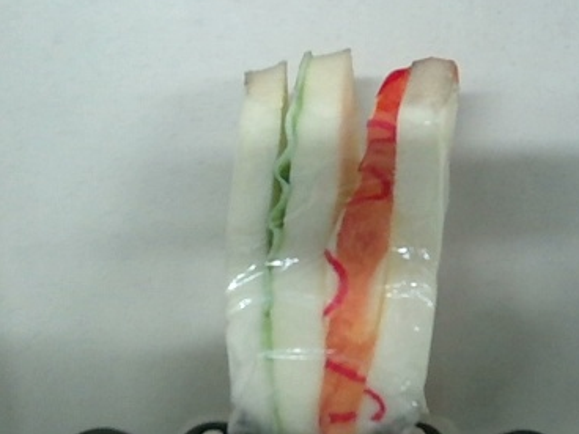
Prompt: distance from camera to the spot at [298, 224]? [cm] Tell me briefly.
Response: 12.1 cm from the camera.

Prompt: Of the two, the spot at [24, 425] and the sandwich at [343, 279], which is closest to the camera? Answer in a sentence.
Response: It's the sandwich at [343, 279].

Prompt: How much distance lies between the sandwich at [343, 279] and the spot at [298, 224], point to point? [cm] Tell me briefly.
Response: Estimated: 1.4 cm.

